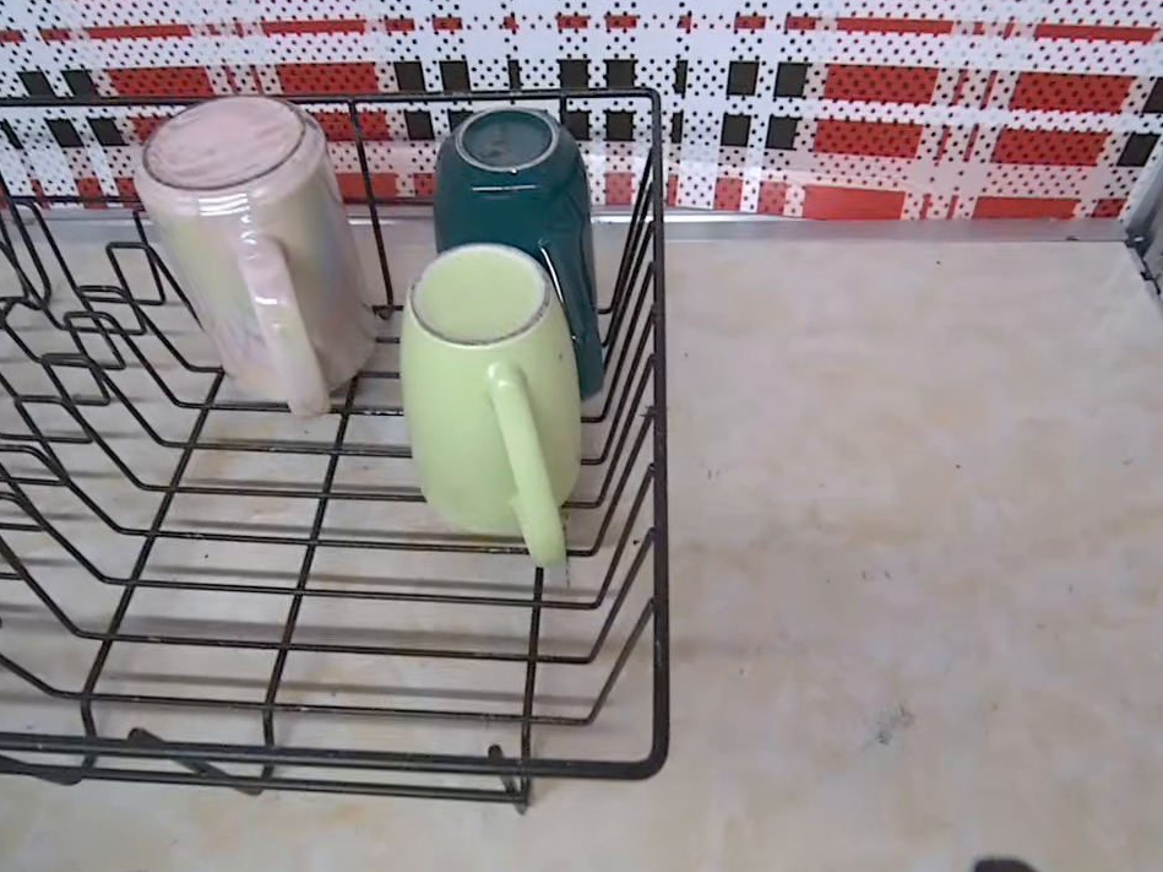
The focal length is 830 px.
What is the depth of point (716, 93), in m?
0.54
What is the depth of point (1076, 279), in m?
0.51
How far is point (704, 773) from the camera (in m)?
0.34
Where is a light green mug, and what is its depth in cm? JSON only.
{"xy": [490, 355], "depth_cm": 31.1}
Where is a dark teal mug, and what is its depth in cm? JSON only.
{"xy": [515, 196], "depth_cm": 35.8}
